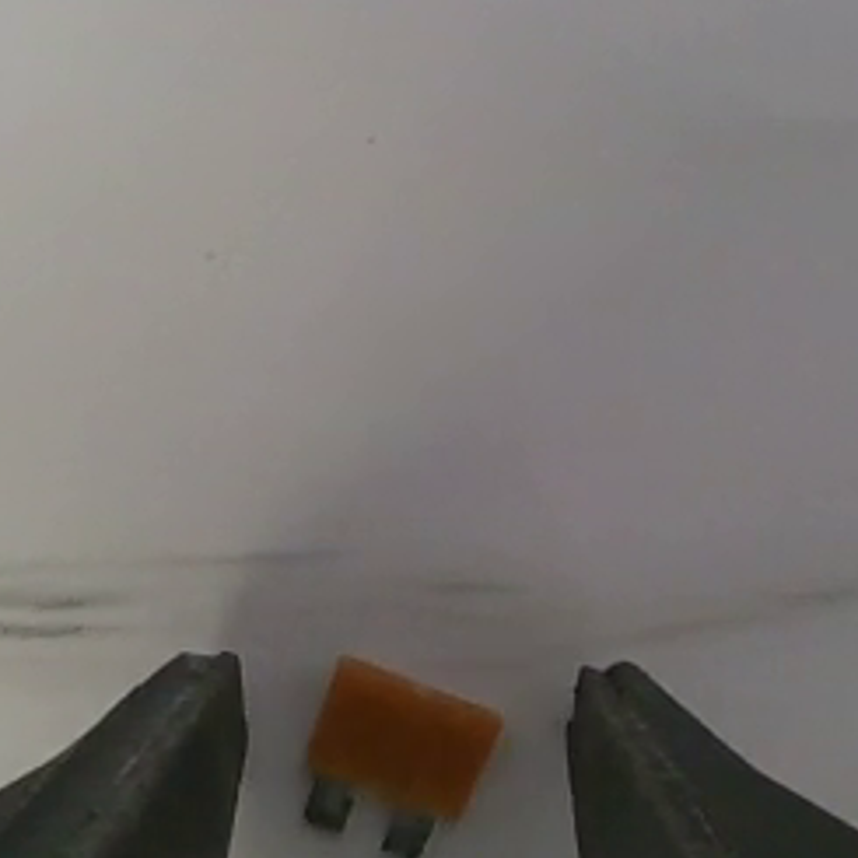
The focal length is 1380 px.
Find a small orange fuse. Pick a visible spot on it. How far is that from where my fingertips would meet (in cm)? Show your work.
Where the fingertips would meet: pixel (377, 691), depth ≈ 14.9 cm
Small orange fuse: pixel (407, 744), depth ≈ 15.3 cm
Ahead = object depth - fingertip depth = 15.3 - 14.9 = 0.4 cm
Right of the fingertips ≈ 0.3 cm
Down from the fingertips ≈ 0.6 cm
Total distance = √(ahead² + right² + down²) = √(0.4² + 0.3² + 0.6²) = 0.8 cm
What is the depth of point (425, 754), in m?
0.15
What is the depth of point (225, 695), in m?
0.14
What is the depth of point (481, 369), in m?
0.15
